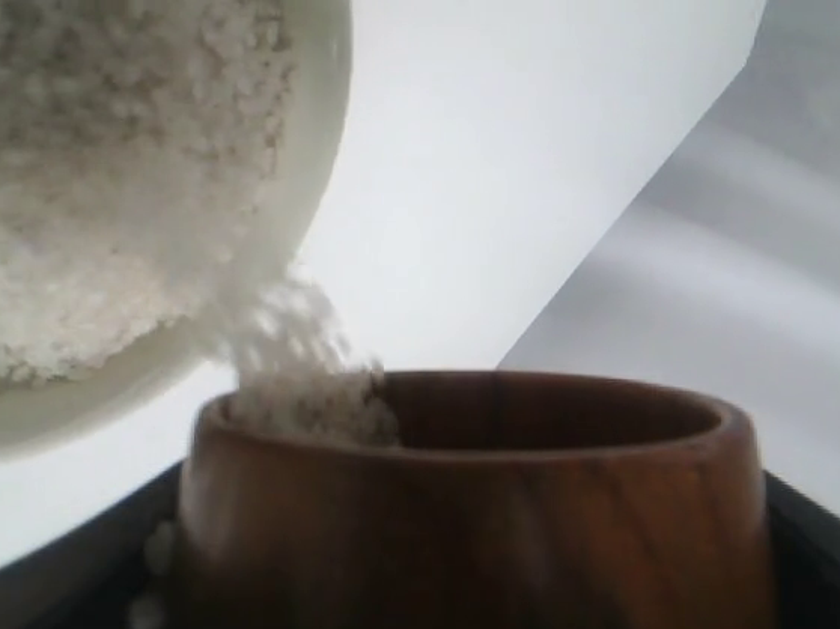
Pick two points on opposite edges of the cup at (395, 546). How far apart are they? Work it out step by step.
Real size ~ 7.3 cm
Opposite edges: (148, 546), (768, 546)
Size in pixels = 768 - 148 = 620 px
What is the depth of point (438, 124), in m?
0.307
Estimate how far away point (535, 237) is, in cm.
46.8
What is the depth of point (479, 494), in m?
0.068
